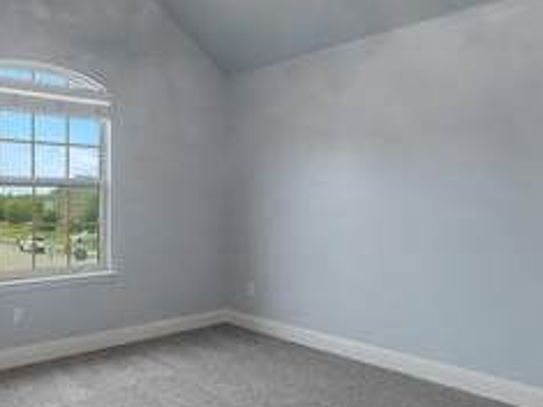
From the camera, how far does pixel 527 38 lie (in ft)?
10.9

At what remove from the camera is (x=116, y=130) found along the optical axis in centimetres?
453

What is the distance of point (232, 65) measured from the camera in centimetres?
504

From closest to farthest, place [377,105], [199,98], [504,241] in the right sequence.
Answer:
[504,241], [377,105], [199,98]

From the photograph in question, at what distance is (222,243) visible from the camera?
17.2 feet

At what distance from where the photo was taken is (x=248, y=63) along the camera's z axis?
493 centimetres

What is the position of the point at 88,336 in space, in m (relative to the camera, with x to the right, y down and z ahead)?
(-1.37, 0.98, 4.36)

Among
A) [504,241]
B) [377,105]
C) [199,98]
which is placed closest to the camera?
[504,241]

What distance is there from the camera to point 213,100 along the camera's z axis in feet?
16.9

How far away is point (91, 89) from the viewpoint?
4.40 m

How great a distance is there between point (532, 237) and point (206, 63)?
9.88ft

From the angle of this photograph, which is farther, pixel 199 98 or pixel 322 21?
pixel 199 98

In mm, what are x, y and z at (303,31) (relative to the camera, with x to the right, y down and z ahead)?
(224, -1259, 4296)

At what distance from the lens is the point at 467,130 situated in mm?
3603

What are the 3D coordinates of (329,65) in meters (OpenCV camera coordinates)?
(0.42, -1.03, 4.42)

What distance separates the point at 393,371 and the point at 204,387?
1.27 m

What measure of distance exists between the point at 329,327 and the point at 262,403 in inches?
46.7

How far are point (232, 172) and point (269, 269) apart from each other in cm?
95

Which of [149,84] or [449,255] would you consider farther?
[149,84]

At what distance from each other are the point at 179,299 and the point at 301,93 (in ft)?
6.48

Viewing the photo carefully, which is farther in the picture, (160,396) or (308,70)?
(308,70)

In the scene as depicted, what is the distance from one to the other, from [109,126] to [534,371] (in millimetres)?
3318

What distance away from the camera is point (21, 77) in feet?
13.3
